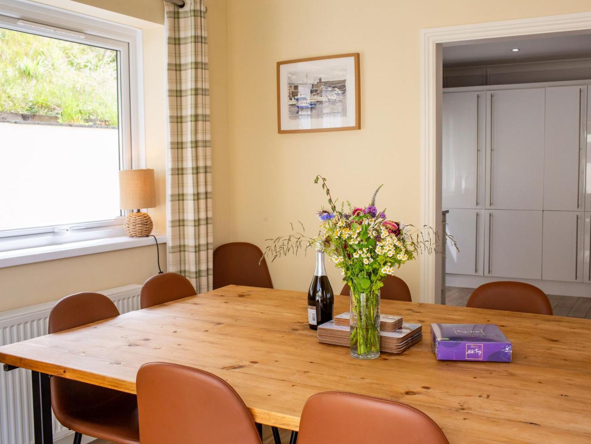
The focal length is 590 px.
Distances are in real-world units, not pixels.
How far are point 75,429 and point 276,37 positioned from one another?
2.84 meters

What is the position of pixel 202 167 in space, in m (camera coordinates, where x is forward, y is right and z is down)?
(3.73, -0.59, -0.34)

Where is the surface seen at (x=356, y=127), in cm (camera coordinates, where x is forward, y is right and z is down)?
(376, 39, -60)

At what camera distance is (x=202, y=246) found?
3733mm

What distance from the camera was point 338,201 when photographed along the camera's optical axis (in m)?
3.86

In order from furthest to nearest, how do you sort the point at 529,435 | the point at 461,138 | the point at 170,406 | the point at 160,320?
the point at 461,138
the point at 160,320
the point at 170,406
the point at 529,435

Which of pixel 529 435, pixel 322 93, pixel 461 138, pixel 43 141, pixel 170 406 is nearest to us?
pixel 529 435

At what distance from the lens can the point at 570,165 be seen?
19.5ft

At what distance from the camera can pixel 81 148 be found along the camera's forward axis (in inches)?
138

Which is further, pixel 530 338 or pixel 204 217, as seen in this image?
pixel 204 217

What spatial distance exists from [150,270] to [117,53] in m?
1.39

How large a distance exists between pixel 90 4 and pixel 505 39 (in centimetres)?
232

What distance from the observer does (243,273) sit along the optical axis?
13.2 ft

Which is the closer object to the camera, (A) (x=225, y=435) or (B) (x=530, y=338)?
(A) (x=225, y=435)

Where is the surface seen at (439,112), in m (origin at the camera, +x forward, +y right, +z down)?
(3.66, 0.90, -0.68)

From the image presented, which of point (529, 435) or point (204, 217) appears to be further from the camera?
point (204, 217)

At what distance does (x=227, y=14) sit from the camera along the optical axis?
4.17 meters

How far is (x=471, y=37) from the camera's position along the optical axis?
338 centimetres

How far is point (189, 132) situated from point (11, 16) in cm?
113

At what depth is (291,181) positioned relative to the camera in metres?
4.06

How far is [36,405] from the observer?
2016mm

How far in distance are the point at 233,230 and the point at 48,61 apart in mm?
1669

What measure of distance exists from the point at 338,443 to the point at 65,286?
7.22 feet
